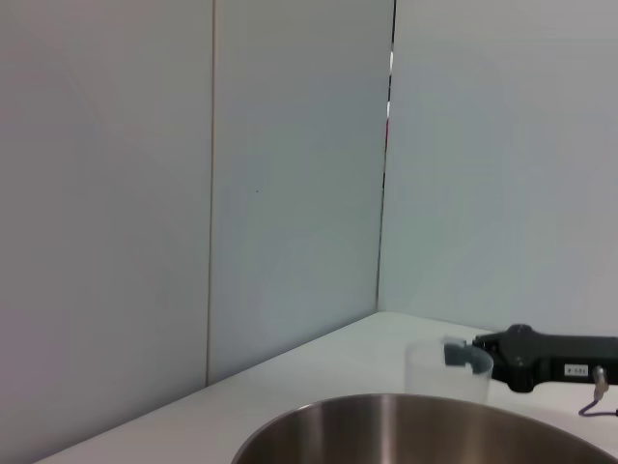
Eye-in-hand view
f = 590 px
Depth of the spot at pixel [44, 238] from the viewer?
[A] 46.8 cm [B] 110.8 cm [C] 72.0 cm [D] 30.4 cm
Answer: A
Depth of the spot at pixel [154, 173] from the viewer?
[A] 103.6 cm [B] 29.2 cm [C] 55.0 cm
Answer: C
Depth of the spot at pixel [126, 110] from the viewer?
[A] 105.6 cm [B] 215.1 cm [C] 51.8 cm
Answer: C
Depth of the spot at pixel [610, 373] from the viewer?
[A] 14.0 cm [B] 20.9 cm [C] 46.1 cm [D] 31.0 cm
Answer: C
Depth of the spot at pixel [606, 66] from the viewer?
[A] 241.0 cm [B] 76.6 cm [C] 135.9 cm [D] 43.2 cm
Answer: B
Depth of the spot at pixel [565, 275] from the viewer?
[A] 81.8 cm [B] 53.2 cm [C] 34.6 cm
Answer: A
